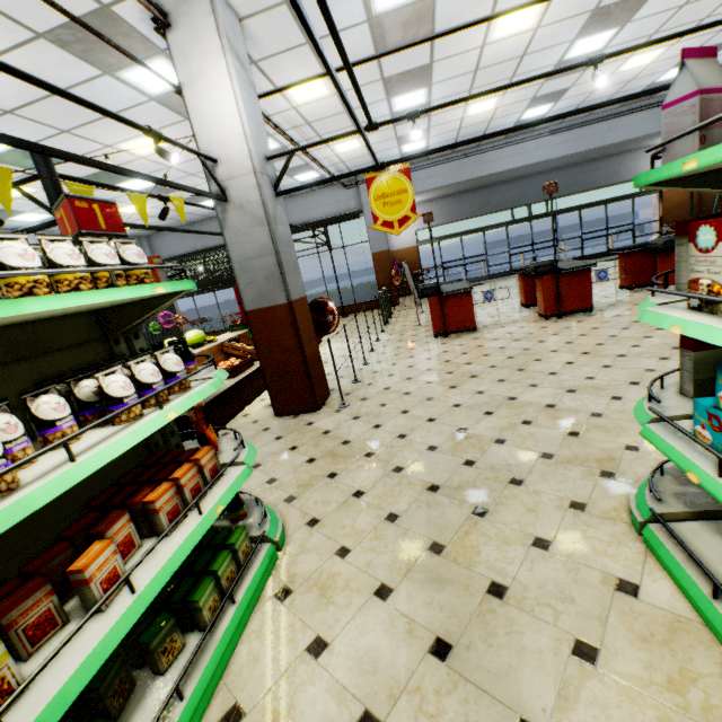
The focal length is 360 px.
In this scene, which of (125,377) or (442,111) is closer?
(125,377)

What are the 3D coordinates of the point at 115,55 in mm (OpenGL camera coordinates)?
(-3141, 3906, -4621)

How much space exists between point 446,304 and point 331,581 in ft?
20.5

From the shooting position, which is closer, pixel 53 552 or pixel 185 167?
pixel 53 552

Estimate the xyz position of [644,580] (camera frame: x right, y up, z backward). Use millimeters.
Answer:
(1438, -1112, -1830)

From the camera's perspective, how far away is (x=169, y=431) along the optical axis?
248cm

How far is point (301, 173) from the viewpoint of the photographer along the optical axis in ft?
37.6

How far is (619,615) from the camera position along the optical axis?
170cm

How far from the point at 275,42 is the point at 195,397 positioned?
220 inches

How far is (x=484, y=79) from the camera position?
7.61 metres

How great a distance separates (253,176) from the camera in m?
4.30

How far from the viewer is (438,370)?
5703mm

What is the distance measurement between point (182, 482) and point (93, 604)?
0.60 m

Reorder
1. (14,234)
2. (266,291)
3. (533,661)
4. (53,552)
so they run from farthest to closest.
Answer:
(266,291)
(533,661)
(53,552)
(14,234)

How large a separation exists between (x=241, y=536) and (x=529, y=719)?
5.55 ft

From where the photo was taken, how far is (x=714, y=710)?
1320mm

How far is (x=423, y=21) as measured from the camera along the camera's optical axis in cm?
528

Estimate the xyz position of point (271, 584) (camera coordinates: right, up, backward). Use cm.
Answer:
(-57, -143, -230)

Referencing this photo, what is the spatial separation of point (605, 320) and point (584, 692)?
638cm

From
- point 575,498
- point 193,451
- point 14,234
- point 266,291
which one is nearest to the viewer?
point 14,234

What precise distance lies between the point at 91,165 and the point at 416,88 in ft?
23.0

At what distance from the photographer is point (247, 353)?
7.05 meters

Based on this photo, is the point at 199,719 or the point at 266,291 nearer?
the point at 199,719
